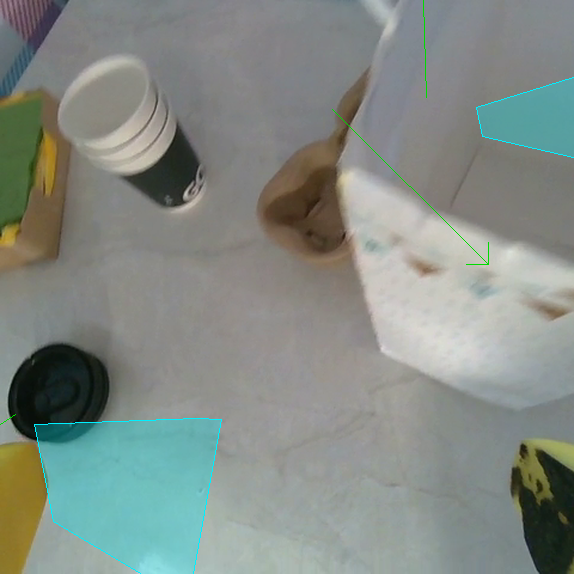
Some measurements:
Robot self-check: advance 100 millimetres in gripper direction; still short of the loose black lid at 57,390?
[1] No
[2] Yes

[2]

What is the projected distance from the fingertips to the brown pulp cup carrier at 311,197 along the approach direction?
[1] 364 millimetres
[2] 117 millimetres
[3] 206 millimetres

[1]

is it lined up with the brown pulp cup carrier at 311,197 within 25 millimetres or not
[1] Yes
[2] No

[2]

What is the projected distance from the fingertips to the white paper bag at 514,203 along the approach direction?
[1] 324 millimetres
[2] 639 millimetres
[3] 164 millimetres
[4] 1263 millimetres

[1]

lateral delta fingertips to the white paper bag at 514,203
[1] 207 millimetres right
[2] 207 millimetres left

[1]

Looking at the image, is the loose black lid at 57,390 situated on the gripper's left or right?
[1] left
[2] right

[1]

